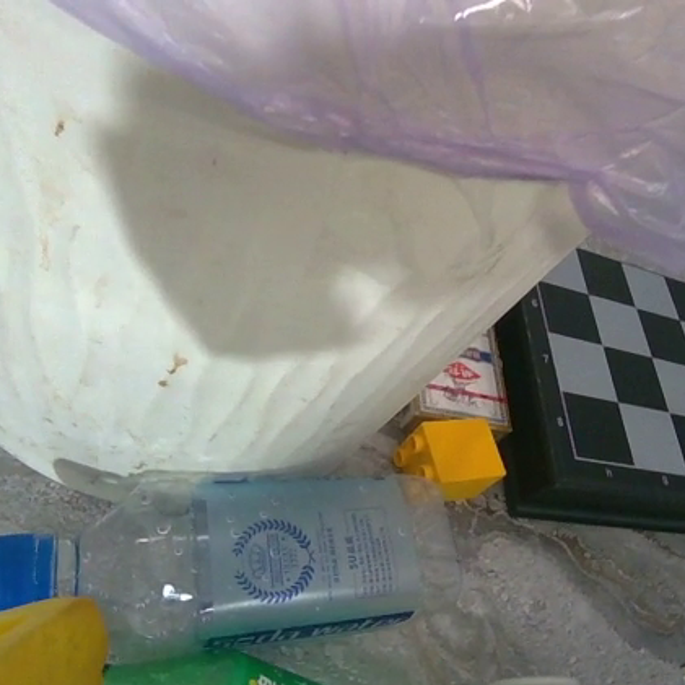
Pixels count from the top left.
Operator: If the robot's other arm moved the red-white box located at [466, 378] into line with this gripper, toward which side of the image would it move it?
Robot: left
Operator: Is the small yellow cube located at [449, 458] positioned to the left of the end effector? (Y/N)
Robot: N
